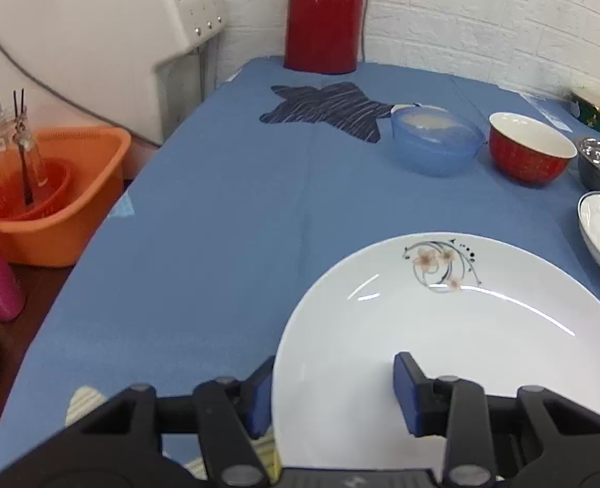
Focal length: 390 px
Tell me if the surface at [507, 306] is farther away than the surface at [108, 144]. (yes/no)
No.
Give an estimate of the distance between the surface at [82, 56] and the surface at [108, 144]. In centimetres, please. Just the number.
17.1
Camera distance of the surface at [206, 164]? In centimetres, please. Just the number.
38.5
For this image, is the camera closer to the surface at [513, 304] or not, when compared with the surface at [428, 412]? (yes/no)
No.
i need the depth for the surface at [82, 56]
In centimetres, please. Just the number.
53.1
